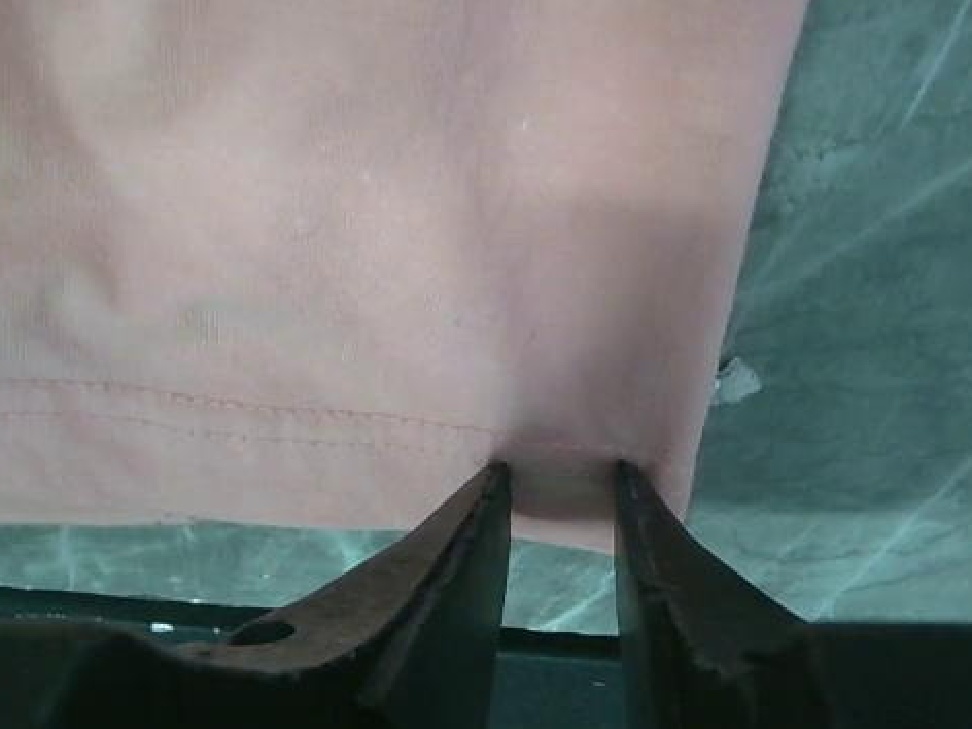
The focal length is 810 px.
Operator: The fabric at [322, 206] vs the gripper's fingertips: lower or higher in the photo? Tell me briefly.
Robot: In the photo, the fabric at [322, 206] appears higher than the gripper's fingertips.
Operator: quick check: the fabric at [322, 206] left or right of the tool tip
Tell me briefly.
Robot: The fabric at [322, 206] lies to the gripper's left.
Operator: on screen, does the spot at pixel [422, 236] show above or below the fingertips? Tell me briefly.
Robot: The spot at pixel [422, 236] appears above the fingertips in the 2D image.
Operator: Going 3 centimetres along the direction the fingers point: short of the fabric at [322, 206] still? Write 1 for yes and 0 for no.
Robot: 0
